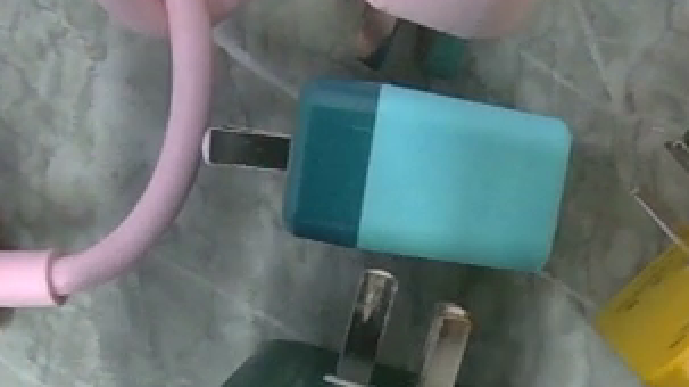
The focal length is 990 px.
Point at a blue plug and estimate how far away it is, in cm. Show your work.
Position in the image: (421, 174)
Endpoints: (370, 249), (399, 87)
Apparent size = √((399 - 370)² + (249 - 87)²) = 165 px
Real size ≈ 2.6 cm
Depth = focal length · real size / apparent size = 990 · 2.6 / 165 = 15.6 cm
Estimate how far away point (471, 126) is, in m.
0.157
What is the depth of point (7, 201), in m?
0.198
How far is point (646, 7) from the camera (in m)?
0.193
